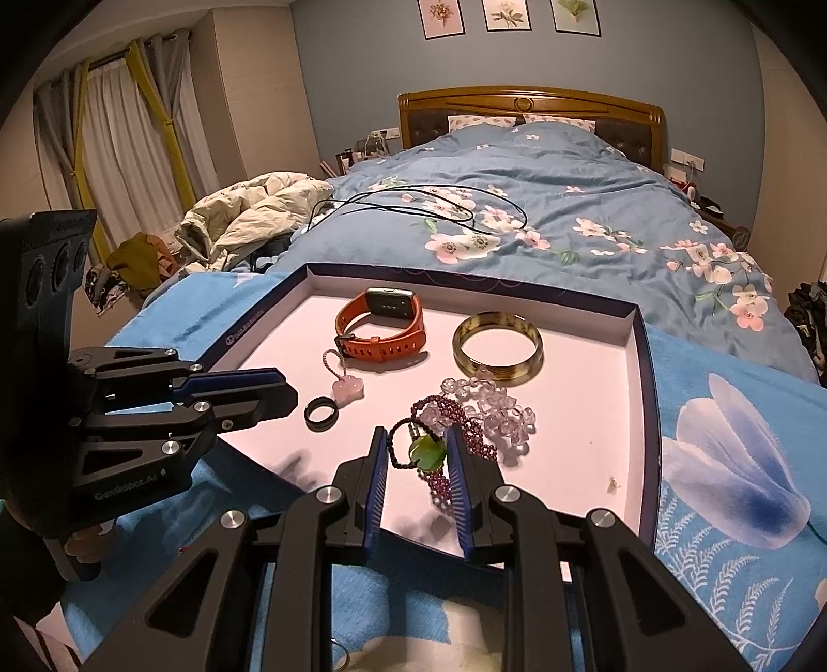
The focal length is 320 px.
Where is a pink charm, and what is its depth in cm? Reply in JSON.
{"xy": [349, 388], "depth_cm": 19.6}
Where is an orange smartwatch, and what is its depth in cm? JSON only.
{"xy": [383, 302], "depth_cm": 24.3}
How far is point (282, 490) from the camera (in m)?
0.155
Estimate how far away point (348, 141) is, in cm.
220.3
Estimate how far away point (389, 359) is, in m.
0.215
